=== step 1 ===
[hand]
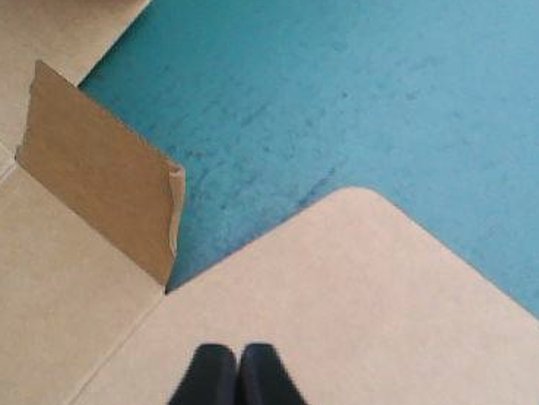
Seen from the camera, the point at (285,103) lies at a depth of 35.1 centimeters.
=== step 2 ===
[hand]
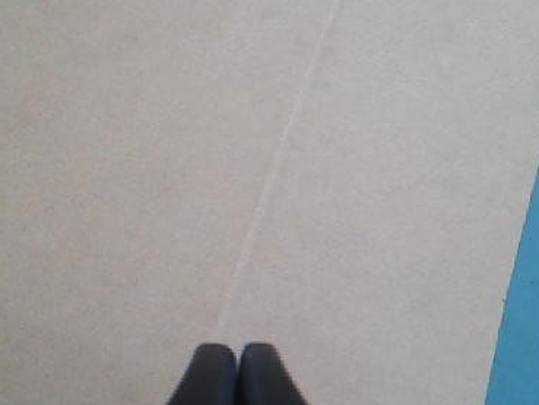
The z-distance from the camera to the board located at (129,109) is 28.9 centimeters.
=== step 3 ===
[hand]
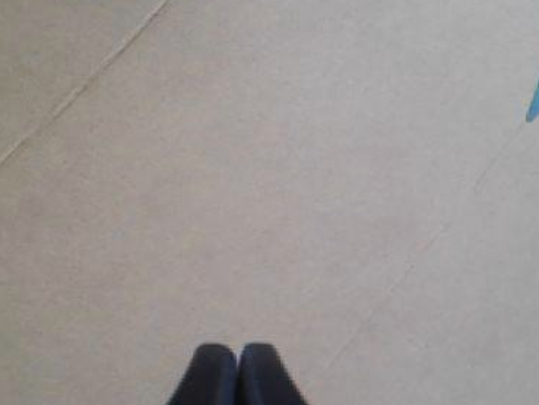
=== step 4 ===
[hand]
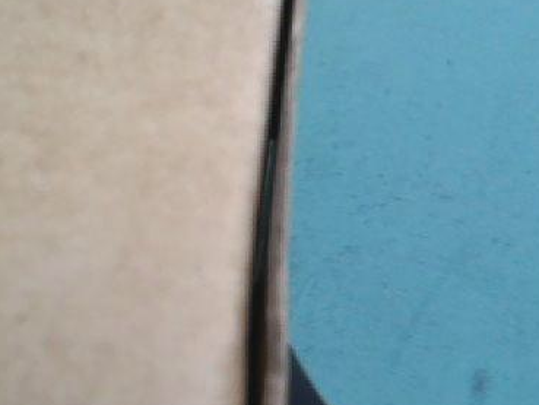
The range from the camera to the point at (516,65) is 34.5 centimeters.
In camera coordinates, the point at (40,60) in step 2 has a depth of 29.1 centimeters.
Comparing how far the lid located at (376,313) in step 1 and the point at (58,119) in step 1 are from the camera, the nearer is the point at (58,119) in step 1.
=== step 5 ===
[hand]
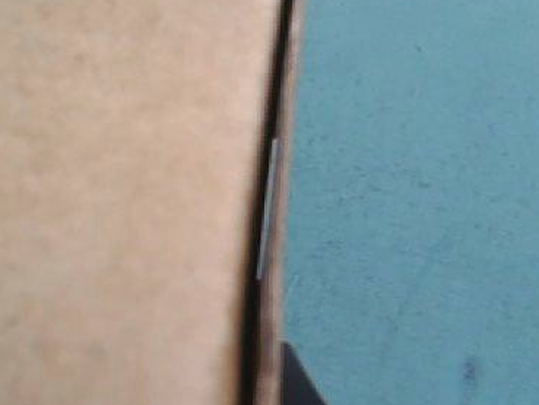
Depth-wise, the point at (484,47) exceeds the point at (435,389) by 6.9 centimeters.
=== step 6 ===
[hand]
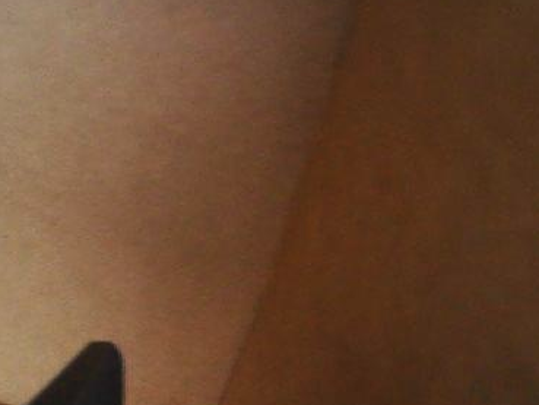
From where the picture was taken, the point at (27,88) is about 17.2 centimeters away.
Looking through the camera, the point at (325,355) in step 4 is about 27.3 centimeters away.
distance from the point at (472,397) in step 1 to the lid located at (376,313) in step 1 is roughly 5.6 centimeters
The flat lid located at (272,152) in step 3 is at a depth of 40.3 centimeters.
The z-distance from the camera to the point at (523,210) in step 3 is 40.9 centimeters.
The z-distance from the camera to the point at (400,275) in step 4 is 29.1 centimeters.
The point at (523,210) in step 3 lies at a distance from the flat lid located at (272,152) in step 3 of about 14.2 centimeters.
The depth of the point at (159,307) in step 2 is 26.8 centimeters.
